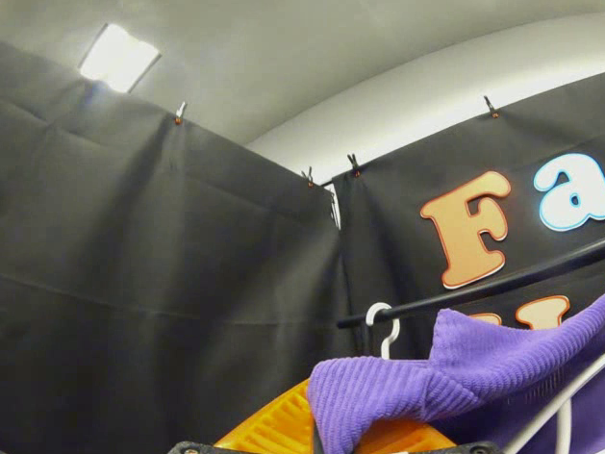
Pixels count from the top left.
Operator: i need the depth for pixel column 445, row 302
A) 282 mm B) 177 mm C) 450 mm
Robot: A)
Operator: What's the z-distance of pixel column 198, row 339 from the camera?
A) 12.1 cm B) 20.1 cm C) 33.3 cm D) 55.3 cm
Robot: D)
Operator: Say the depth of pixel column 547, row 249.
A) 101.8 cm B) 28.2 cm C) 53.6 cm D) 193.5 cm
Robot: C)
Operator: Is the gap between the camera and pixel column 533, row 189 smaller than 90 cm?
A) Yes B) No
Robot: A)
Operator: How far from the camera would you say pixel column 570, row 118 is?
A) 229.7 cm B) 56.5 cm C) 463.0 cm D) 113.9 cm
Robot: B)
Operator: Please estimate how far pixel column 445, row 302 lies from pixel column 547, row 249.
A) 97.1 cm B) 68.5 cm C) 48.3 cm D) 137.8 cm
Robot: C)
